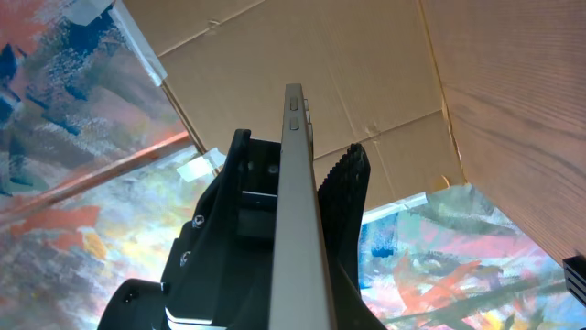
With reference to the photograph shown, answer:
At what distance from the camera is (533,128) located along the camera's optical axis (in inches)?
15.75

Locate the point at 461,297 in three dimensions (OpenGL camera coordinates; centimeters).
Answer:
(55.3, -43.1, -94.9)

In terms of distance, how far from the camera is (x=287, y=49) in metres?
0.661

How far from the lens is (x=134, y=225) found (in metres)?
0.879

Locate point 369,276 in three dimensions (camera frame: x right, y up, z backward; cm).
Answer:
(25.0, -35.6, -93.7)

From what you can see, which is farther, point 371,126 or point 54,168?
point 54,168

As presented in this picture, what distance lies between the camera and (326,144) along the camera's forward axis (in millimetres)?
754

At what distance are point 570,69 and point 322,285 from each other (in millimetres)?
388

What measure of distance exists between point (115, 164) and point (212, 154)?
0.904 feet

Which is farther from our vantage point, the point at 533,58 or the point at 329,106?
the point at 329,106

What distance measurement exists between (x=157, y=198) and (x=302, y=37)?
580 millimetres

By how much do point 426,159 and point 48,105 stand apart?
96.7 cm

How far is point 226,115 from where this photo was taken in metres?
0.730

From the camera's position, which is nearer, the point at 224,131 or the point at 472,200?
the point at 224,131

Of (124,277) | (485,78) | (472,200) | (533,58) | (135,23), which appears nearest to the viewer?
(533,58)

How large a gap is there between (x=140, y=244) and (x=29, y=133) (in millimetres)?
418

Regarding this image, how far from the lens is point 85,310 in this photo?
1.039 m

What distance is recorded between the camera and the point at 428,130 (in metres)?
0.730

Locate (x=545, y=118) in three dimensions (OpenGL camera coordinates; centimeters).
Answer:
(32.0, 5.6, -36.9)

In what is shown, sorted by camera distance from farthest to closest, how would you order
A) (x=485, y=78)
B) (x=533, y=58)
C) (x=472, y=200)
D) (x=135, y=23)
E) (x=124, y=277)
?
1. (x=124, y=277)
2. (x=472, y=200)
3. (x=135, y=23)
4. (x=485, y=78)
5. (x=533, y=58)

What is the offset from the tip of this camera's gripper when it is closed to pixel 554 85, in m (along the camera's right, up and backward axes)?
(0.300, 0.123, -0.239)

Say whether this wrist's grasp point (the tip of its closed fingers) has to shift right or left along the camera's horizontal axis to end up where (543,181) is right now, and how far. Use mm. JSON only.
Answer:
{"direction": "right", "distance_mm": 367}

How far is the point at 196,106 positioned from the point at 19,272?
87.2 centimetres

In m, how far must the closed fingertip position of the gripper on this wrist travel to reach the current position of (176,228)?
0.864

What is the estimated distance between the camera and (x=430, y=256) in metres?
0.891

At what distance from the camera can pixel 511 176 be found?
517 mm

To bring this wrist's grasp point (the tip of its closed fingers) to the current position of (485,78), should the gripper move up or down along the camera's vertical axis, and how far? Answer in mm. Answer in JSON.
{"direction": "up", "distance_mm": 171}
